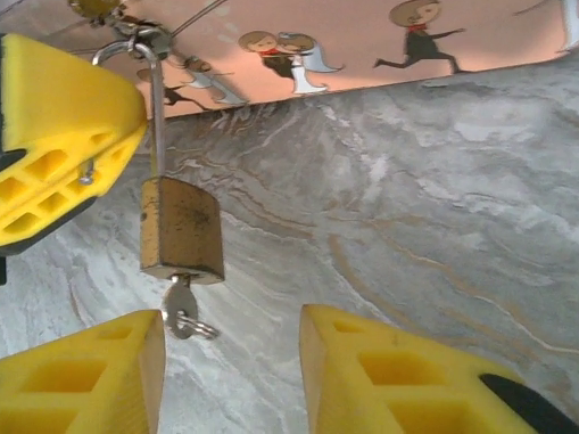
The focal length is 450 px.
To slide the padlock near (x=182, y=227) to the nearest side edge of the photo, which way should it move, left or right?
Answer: Left.
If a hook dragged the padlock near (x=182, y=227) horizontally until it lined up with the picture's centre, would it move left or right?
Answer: Right.
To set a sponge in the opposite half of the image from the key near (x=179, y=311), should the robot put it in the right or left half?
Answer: Right.
